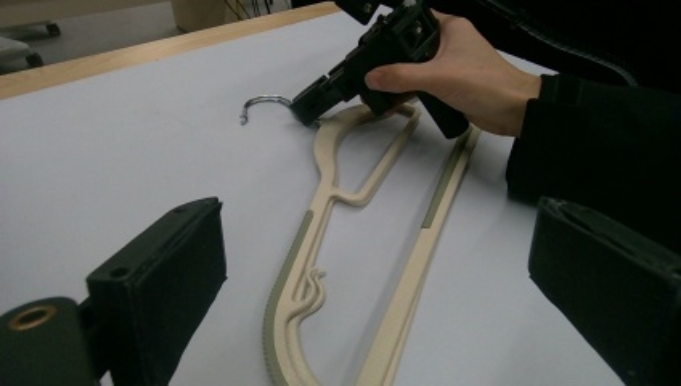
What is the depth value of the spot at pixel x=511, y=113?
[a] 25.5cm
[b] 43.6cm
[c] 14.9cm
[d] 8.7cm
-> a
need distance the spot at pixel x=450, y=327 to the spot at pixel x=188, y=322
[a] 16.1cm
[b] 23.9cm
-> a
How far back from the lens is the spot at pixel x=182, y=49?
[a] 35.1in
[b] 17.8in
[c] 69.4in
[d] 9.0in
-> b
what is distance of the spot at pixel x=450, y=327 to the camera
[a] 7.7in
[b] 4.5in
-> a
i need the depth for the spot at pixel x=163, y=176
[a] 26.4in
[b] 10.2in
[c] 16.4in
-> b
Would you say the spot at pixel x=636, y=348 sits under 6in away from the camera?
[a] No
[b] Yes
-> b
